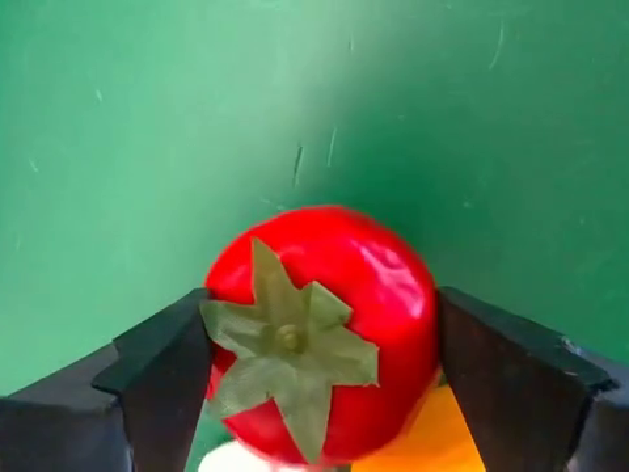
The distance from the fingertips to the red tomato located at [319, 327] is 0.019 meters.
